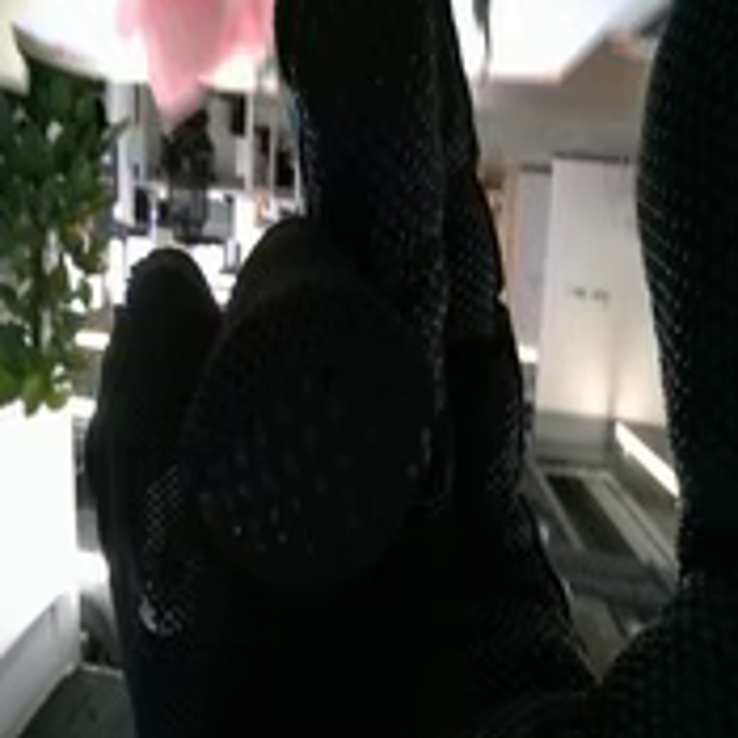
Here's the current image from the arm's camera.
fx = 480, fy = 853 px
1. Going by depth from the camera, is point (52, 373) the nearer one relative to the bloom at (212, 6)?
No
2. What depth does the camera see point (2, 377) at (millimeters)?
Around 2211 mm.
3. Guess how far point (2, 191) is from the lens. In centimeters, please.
204.5 cm.
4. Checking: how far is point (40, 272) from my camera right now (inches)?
Maybe 86.7 in.
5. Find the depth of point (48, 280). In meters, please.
I'd estimate 2.237 m.
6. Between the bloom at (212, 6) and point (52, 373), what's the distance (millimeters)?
Best guess: 2710 mm.
